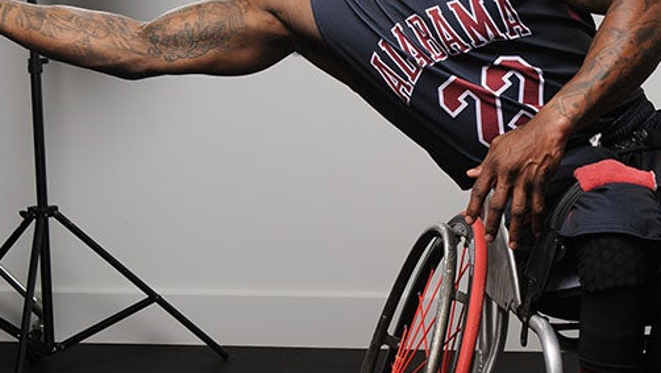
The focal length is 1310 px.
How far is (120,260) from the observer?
367 cm

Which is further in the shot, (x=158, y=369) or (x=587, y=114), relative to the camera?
(x=158, y=369)

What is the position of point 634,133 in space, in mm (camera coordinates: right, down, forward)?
(495, -86, 2102)

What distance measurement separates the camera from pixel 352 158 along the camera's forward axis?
11.5ft

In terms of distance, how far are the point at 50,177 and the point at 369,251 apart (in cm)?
90

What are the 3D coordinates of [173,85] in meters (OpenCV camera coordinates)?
(-0.42, -0.27, 3.58)

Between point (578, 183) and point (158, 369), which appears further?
point (158, 369)

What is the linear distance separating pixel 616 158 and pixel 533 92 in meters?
0.18

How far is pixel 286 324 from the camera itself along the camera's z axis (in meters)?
3.61

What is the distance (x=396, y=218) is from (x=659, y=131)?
4.87 feet

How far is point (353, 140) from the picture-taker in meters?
3.51

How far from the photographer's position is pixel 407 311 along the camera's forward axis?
219 cm

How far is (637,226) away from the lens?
179cm

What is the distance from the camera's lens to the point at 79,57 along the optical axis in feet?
7.38

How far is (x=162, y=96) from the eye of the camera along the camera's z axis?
11.8 feet

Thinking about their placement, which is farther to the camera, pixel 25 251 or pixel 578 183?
pixel 25 251

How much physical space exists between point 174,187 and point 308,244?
398 millimetres

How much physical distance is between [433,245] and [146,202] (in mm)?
1717

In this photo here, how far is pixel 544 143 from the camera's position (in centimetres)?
181

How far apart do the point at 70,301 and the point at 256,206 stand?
582 millimetres

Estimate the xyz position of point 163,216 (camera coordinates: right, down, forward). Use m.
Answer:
(-0.45, 0.08, 3.64)
